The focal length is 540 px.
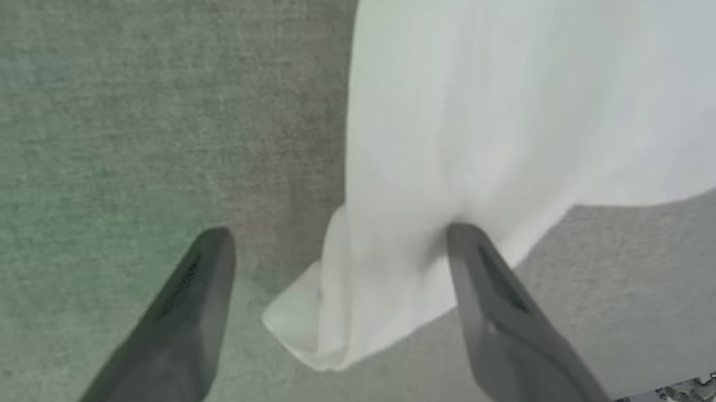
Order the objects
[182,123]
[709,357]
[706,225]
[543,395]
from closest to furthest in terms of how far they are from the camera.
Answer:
[543,395]
[182,123]
[706,225]
[709,357]

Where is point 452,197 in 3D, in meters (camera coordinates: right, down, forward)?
(0.019, -0.001, 0.108)

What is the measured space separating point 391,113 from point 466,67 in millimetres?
16

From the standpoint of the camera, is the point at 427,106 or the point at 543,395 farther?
the point at 427,106

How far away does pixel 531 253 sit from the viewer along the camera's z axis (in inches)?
5.25

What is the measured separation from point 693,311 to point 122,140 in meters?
0.173

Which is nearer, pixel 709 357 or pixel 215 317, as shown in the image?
pixel 215 317

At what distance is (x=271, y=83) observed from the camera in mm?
91

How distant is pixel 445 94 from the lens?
3.78 inches

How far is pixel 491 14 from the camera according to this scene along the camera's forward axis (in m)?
0.090

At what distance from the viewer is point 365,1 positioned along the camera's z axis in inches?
3.38

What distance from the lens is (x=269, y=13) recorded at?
0.276ft

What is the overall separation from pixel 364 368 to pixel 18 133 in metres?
0.101

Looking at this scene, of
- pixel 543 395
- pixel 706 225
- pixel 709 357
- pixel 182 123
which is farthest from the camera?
pixel 709 357

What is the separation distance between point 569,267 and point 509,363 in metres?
0.076

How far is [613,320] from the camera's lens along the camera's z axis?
6.45 inches

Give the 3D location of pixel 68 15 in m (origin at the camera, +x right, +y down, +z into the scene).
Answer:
(-0.044, -0.028, 0.078)

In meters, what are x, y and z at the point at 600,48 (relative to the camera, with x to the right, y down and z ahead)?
(0.044, -0.028, 0.096)

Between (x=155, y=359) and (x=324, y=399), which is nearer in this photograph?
(x=155, y=359)

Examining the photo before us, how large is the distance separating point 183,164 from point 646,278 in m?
0.129

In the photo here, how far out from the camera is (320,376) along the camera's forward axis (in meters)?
0.145

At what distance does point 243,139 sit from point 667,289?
0.133m

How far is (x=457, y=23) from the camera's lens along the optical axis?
9.0cm
